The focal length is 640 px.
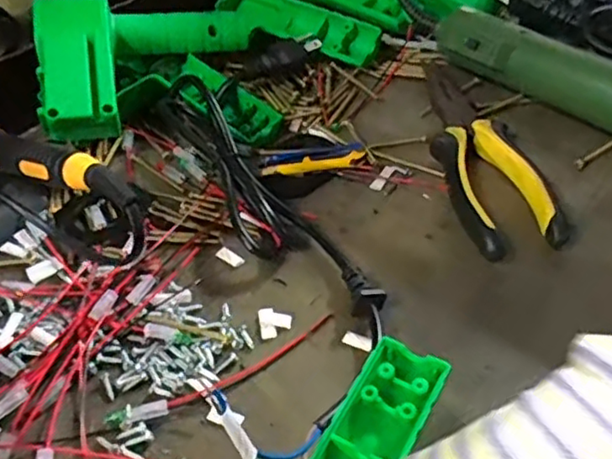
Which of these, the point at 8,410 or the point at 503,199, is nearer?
the point at 8,410

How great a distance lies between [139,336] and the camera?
0.340 metres

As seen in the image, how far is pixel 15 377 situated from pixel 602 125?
37.4 centimetres

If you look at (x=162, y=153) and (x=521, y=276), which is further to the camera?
(x=162, y=153)

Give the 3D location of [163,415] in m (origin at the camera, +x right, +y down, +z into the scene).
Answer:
(-0.069, 0.090, 0.307)

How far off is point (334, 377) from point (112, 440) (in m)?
0.109

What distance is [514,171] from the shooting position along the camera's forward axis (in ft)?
1.264

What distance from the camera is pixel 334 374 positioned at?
1.036 ft

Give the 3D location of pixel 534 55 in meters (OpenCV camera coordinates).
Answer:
(0.150, -0.115, 0.420)

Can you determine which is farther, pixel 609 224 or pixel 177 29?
pixel 177 29

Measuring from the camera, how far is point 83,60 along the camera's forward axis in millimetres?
429

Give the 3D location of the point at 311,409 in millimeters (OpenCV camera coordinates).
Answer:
(3, 86, 303)

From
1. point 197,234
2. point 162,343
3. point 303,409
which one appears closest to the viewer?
point 303,409

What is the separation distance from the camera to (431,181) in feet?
1.309

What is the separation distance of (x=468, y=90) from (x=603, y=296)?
0.194 metres

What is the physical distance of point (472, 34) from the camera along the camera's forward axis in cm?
44.0

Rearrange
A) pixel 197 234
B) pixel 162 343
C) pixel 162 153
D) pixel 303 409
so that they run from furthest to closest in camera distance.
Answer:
pixel 162 153
pixel 197 234
pixel 162 343
pixel 303 409

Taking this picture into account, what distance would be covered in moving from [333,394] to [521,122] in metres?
0.239

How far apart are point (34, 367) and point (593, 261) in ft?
0.996

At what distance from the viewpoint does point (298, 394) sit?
0.311 meters

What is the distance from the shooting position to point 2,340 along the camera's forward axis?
34.6cm

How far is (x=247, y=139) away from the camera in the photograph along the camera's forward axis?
1.420 feet

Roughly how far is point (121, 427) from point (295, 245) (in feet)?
0.459
